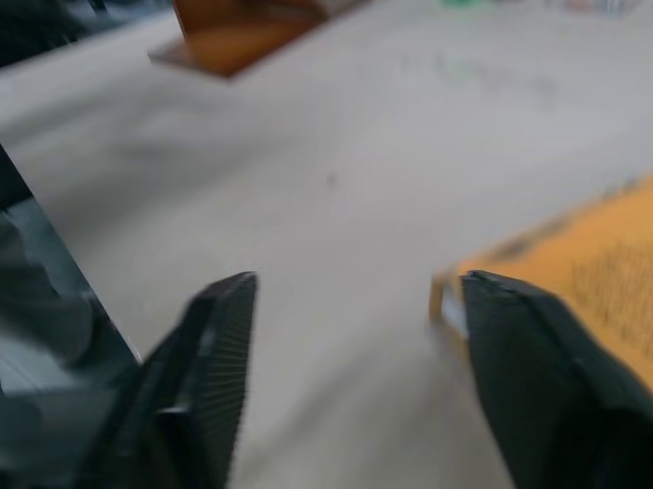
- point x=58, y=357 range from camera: 0.989 m
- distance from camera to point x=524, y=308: 0.075 m
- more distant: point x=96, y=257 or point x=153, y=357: point x=96, y=257
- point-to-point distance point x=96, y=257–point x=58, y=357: 0.904 m
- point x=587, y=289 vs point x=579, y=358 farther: point x=587, y=289
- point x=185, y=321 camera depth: 0.074 m
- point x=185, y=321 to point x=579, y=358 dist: 0.067 m
